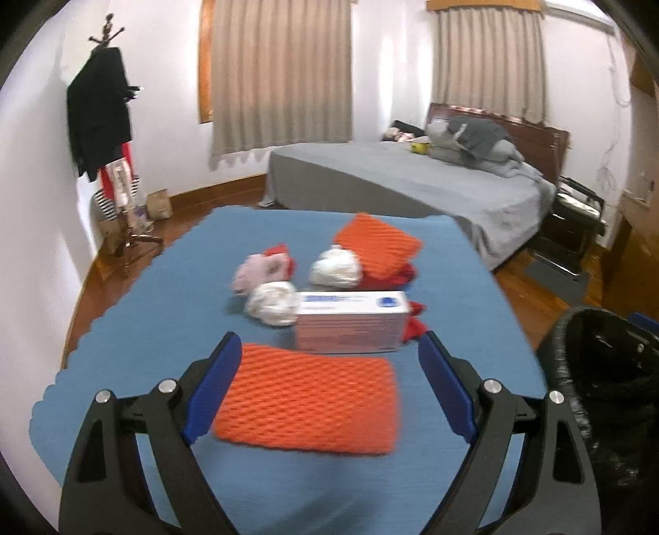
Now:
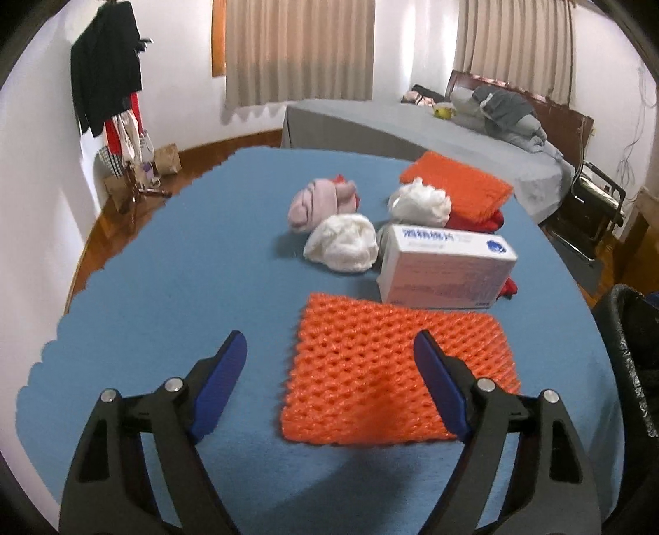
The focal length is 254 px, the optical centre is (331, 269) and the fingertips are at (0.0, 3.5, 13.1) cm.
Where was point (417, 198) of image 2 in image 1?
[322, 268]
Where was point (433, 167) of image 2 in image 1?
[356, 229]
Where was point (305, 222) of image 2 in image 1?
[245, 288]
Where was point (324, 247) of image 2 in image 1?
[256, 308]
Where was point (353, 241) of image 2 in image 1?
[276, 303]
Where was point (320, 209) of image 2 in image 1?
[255, 279]
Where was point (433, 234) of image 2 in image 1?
[328, 298]
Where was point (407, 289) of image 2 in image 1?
[313, 339]
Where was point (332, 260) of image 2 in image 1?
[263, 317]
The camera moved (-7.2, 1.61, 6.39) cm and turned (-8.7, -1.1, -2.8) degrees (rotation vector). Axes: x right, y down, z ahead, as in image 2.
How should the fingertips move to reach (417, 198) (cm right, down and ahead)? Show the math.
Match in image 1: (322, 268)
Lens distortion: small
Without the rotation = (322, 268) rotated by (8.7, 1.1, 2.8) degrees = (328, 229)
Parallax in x = 328 - 417 = -89 px
Pixels from centre = 328 - 331 = -3 px
Depth = (focal length * move right - pixels from centre * move ahead) / parallax = (254 * (-7.2) - (-3) * 6.39) / (-89) = (-1828.8 - (-19.17)) / (-89) = -1809.63 / (-89) = 20.3 cm
Right of the camera: about 7.4 cm
Down from the camera: about -6.1 cm
From the fingertips = (right, down, depth) - fingertips = (7.4, -6.1, 20.3) - (0.0, 3.5, 13.1) = (7.4, -9.6, 7.2) cm
Would closing now pinch that exact spot? no
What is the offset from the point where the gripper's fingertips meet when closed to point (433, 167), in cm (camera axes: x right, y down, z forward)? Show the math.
Match in image 1: (356, 229)
Lens distortion: too large to triangulate
Estimated depth: about 25.8 cm
Right of the camera: about 11.7 cm
Down from the camera: about -11.8 cm
From the fingertips = (right, down, depth) - fingertips = (11.7, -11.8, 25.8) - (0.0, 3.5, 13.1) = (11.7, -15.3, 12.7) cm
Would closing now pinch that exact spot? no
